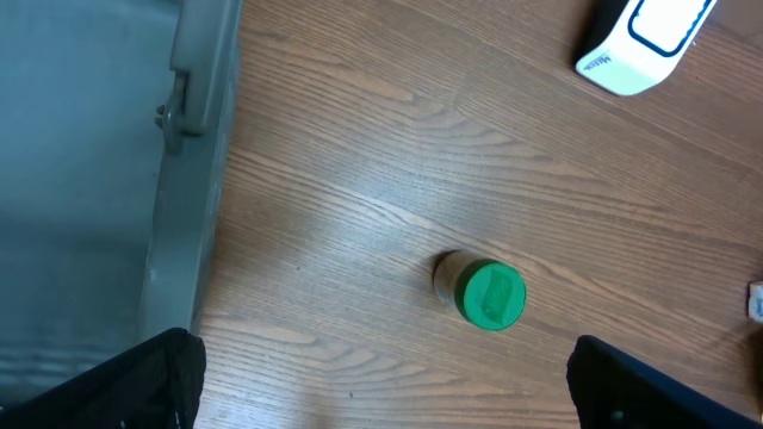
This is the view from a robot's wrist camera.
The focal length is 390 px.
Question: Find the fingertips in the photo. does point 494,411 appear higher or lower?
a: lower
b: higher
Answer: a

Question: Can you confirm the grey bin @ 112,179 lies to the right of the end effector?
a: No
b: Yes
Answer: a

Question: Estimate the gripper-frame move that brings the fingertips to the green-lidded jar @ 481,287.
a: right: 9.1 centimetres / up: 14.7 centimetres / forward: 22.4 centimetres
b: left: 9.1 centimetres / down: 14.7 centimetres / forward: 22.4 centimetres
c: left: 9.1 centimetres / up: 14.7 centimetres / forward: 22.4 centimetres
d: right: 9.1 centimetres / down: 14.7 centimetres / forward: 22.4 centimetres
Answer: d

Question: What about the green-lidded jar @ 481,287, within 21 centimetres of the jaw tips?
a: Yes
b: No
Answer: b

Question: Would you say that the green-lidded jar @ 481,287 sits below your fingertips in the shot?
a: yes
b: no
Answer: b

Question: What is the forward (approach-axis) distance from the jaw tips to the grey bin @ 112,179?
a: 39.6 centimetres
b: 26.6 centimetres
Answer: b

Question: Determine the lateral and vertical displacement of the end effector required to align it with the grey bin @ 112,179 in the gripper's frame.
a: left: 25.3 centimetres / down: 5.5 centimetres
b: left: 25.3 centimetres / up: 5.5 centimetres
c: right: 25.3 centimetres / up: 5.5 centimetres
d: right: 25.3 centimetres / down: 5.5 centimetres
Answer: a

